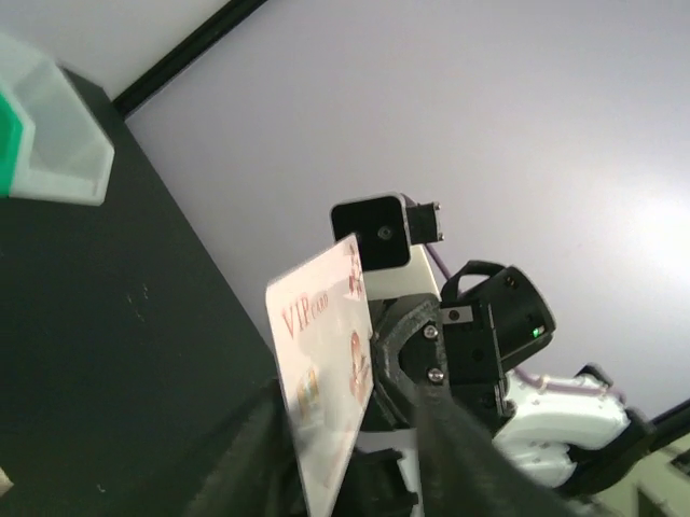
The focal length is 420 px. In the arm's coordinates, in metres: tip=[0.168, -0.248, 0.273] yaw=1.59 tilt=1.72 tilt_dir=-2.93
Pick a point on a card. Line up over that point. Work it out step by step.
Card: at (317, 307)
Spot straight below the gripper: (325, 422)
Offset right in the picture ≈ -0.021 m
Offset up in the picture ≈ 0.013 m
Picture right, in the arm's axes = (cos(yaw), sin(yaw)) = (cos(1.59), sin(1.59)) = (-0.019, 1.000)
Picture up, in the arm's axes = (-sin(yaw), cos(yaw)) = (-1.000, -0.019)
Move = offset right * picture right + offset up * picture up = -0.021 * (-0.019, 1.000) + 0.013 * (-1.000, -0.019) = (-0.013, -0.021) m
Target = tip + move = (0.168, -0.248) + (-0.013, -0.021) = (0.155, -0.269) m
Length of the move = sqrt((-0.013)^2 + (-0.021)^2) = 0.025 m
Lined up before the move (within 0.02 m)? 0.025 >= 0.02, so no
